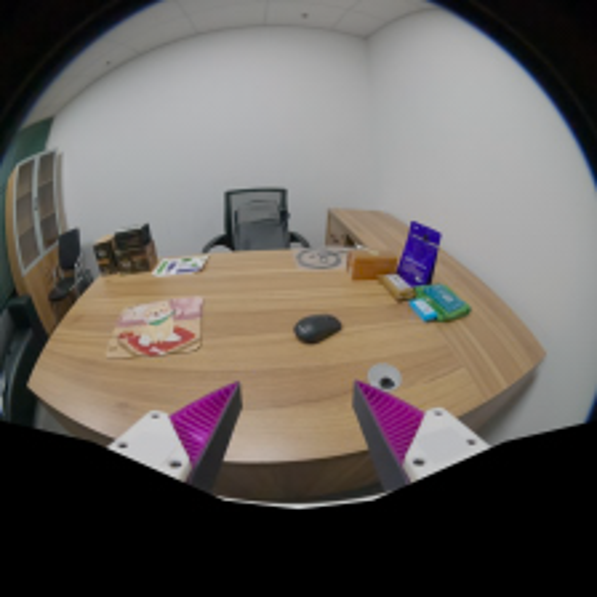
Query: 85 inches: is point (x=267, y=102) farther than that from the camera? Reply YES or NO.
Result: NO.
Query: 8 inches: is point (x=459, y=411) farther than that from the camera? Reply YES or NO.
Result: YES.
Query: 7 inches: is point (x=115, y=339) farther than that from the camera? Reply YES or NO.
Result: YES.
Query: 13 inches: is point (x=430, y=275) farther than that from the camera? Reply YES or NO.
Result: YES.
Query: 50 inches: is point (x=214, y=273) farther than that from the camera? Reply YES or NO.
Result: NO.
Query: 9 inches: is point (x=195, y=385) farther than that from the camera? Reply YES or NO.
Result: YES.
